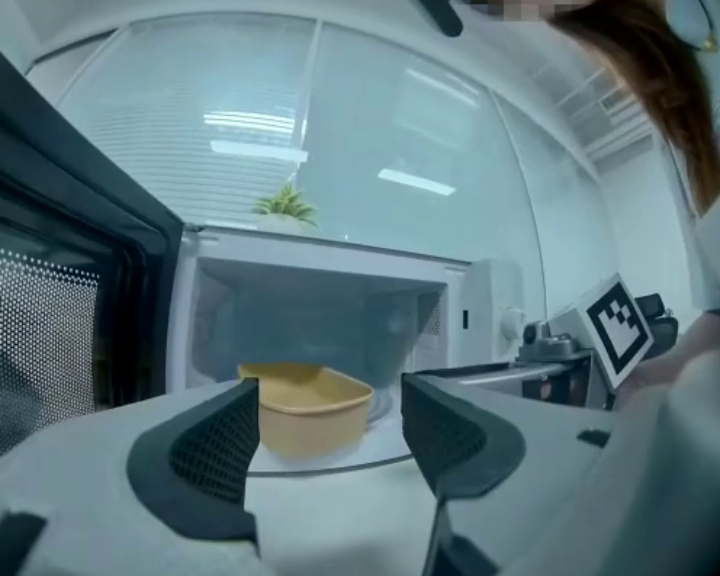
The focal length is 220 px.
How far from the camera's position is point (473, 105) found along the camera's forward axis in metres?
0.881

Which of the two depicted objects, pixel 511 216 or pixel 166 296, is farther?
pixel 511 216

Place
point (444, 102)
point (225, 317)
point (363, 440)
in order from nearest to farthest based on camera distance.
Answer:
point (363, 440) < point (225, 317) < point (444, 102)

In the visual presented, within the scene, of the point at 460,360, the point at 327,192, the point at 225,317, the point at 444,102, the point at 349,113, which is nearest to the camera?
the point at 460,360

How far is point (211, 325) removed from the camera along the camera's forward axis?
1.059ft

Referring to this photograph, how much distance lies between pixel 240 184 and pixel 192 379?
47.1cm

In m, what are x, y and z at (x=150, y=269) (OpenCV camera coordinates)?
(-0.149, -0.011, 0.114)

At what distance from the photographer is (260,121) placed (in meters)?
0.491

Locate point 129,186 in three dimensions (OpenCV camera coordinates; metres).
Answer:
(-0.131, -0.058, 0.077)

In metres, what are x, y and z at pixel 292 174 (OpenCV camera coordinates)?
(-0.170, -0.295, 0.504)

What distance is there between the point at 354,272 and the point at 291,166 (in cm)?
45.3

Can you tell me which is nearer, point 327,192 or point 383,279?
point 383,279

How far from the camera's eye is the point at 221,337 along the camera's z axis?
0.354 metres

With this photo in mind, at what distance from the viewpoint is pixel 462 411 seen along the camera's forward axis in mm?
63

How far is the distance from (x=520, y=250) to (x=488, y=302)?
76.5cm

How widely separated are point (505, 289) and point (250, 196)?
547mm

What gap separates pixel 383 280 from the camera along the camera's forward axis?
0.251 meters

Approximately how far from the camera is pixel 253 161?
47.5cm

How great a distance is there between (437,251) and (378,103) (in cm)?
57.6

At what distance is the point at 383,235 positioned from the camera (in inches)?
22.89

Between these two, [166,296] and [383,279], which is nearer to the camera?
[166,296]

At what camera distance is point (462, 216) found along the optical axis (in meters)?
0.699

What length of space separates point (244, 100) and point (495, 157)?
1.049 m
